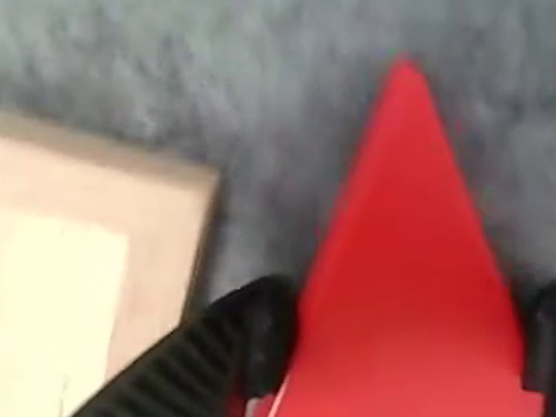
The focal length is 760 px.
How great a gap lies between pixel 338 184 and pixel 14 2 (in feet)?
0.171

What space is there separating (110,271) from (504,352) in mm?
63

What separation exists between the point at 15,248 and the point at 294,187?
0.045 m

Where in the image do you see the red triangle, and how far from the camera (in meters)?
(398, 283), 0.112 meters

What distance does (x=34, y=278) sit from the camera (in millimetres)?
126

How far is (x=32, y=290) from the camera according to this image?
0.127 m

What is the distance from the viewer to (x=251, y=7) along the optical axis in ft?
0.346

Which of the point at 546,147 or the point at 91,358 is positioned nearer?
the point at 546,147

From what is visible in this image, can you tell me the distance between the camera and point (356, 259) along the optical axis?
0.365ft

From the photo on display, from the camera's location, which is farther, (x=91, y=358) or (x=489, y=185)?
(x=91, y=358)

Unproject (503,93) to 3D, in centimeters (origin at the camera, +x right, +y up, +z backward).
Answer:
(3.2, 1.6, -10.5)

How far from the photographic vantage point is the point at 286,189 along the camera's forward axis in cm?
11.6

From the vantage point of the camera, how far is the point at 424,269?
0.111m

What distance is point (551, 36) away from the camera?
0.101 metres

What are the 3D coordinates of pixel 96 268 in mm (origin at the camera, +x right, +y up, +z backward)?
(-28, -9, -125)

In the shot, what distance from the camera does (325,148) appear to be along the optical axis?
0.112 meters
